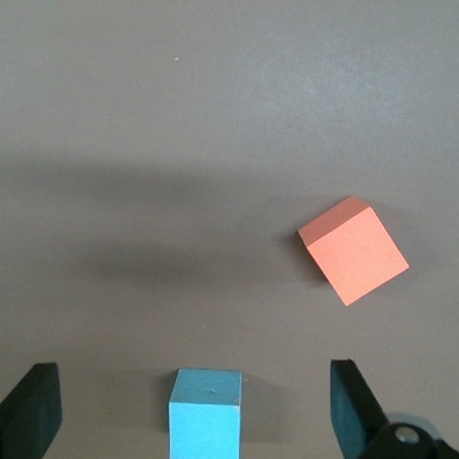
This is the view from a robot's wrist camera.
For the fingertips, which is closer: the light blue block at pixel <206, 398> or the red block at pixel <349, 244>? the red block
